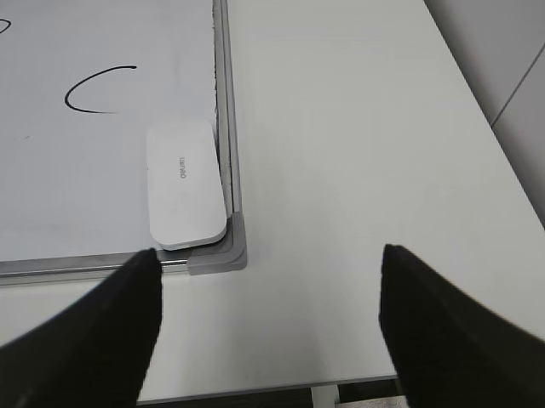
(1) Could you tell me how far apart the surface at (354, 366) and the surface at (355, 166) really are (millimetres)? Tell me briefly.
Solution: About 186 mm apart.
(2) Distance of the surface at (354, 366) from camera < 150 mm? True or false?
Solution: False.
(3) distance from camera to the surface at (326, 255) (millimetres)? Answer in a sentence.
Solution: I'd estimate 351 mm.
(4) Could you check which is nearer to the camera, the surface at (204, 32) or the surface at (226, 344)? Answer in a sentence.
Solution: Pretty sure it's the surface at (226, 344).
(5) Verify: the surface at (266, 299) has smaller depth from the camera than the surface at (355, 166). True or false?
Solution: True.
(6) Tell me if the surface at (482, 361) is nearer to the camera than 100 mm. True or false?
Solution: True.
